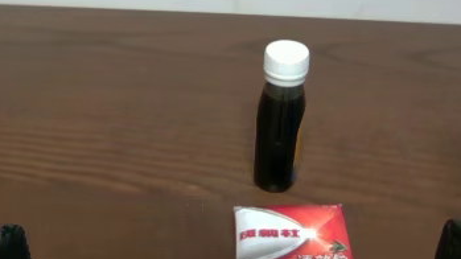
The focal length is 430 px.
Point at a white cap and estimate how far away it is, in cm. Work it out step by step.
Location: (287, 52)
Opposite edges: (286, 40), (286, 86)
Size in the image = 86 - 40 = 46 px
Physical size ≈ 3.2 cm
Distance from the camera = focal length · physical size / size in the image = 430 · 3.2 / 46 = 29.9 cm
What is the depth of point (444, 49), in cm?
52.6
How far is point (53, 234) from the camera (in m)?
0.299
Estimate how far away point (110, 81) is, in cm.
47.0
